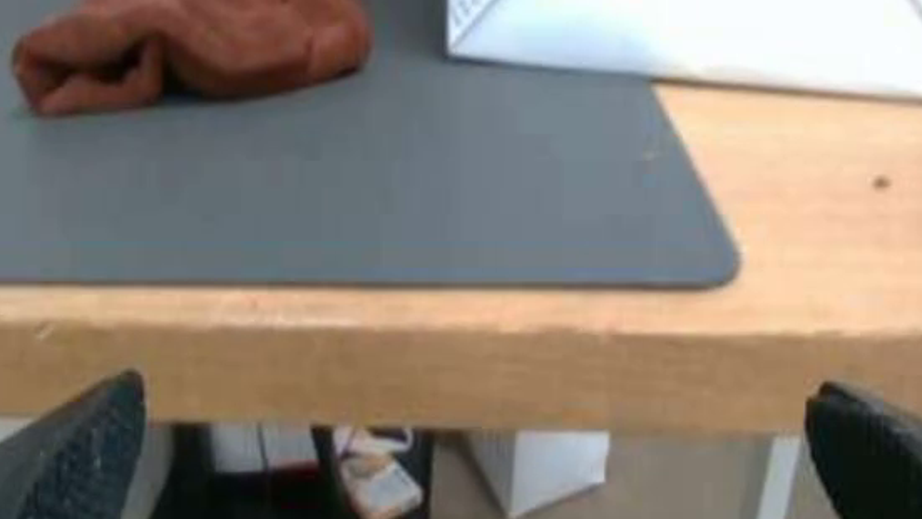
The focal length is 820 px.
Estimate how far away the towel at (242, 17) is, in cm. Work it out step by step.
Real size ≈ 13.4 cm
Edges: (21, 39), (364, 5)
Size in pixels = sqrt((364 - 21)^2 + (39 - 5)^2) = 345 px
Distance from the camera = focal length * real size / size in pixels = 820 * 13.4 / 345 = 31.8 cm
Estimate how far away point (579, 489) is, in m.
1.359
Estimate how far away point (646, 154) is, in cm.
26.1
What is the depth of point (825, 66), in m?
0.304
